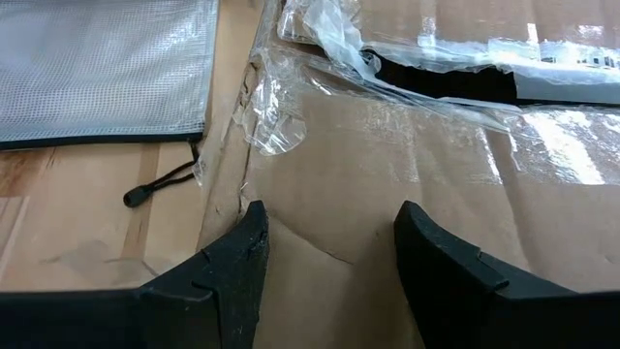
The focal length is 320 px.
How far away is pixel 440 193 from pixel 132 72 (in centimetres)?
13.6

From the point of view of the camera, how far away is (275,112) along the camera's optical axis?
12.8 cm

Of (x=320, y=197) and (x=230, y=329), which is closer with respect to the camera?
(x=230, y=329)

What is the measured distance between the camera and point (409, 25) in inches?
5.63

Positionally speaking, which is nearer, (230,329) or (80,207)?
(230,329)

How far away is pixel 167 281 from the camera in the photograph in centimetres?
6.0

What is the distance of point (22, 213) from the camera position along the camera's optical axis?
117mm

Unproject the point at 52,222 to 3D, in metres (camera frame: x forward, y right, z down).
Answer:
(0.115, -0.094, 0.019)

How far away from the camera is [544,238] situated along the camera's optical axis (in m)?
0.102

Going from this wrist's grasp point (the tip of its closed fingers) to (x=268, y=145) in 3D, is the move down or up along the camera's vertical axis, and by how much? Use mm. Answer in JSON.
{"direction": "up", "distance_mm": 28}

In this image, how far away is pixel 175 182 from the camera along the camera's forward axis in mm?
121

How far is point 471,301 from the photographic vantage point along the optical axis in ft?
0.209

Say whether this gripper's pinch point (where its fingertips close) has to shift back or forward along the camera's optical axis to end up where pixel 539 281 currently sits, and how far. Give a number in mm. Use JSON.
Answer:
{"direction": "back", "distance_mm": 47}

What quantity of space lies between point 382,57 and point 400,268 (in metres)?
0.087

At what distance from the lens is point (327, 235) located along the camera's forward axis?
107 millimetres

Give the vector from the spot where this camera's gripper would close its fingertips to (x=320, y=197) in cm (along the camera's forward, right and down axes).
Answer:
(0.3, -0.6, -0.9)

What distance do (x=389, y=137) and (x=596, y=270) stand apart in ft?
0.254

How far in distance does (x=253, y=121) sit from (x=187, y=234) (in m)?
0.049

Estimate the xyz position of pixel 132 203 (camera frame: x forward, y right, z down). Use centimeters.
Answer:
(11.4, -6.3, 1.1)

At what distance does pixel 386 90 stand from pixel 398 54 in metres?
0.019

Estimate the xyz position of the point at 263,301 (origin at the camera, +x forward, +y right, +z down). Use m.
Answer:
(0.100, -0.014, 0.041)

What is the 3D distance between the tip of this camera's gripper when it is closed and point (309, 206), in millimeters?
12

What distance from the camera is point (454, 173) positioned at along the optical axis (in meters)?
0.113

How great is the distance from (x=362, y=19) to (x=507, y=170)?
0.089 m
